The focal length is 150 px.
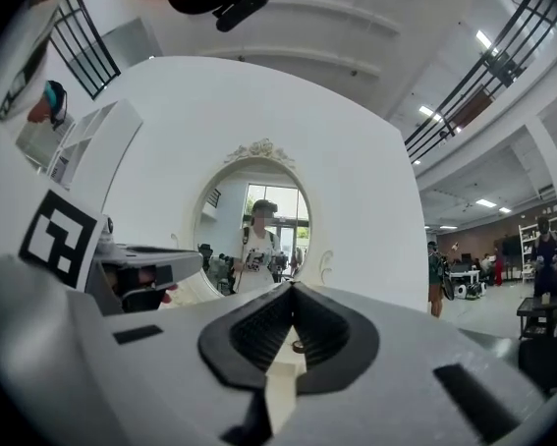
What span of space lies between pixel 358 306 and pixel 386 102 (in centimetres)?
511.8

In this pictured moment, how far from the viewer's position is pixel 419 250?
1.862ft

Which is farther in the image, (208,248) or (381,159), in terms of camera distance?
(381,159)

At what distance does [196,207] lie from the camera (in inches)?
21.74

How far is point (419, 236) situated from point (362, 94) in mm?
4825

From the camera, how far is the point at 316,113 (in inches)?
27.03

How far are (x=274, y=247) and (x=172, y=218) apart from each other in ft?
1.42

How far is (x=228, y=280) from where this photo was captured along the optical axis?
54.0cm

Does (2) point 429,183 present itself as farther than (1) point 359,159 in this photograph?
Yes

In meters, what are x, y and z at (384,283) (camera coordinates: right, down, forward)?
(0.438, 0.264, 0.513)

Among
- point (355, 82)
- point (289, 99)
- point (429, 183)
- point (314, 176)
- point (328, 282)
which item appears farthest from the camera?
point (355, 82)

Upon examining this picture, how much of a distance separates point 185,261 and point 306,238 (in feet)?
1.49

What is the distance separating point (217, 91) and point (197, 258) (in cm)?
105.5

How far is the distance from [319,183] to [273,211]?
223 mm

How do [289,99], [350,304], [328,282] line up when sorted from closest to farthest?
[350,304] → [328,282] → [289,99]

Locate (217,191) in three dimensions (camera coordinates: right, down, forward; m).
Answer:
(-0.262, -0.133, 0.604)

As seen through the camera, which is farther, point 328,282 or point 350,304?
point 328,282

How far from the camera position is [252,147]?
0.57m

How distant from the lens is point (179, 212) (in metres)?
0.55

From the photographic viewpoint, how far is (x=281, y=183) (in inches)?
24.18

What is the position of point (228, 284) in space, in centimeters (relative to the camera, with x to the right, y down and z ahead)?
(-19.1, 23.3, 53.5)

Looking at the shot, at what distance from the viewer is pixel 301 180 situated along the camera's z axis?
56.3cm

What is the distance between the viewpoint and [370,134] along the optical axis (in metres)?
0.69
